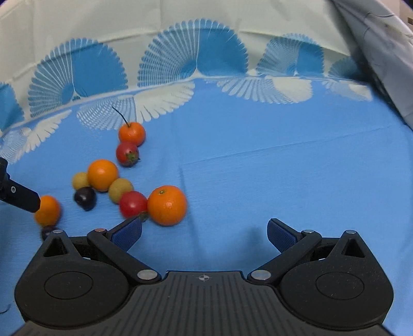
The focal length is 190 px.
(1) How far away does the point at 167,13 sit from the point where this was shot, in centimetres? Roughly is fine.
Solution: ~31 cm
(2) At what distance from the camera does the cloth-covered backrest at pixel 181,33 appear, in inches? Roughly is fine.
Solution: ~14 in
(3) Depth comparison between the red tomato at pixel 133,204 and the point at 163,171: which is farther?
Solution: the point at 163,171
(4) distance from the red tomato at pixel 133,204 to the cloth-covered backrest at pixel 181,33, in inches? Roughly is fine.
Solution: ~15 in
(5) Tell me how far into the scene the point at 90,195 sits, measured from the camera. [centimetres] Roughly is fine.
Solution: ~19 cm
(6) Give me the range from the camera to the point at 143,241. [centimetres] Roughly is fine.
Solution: ~16 cm
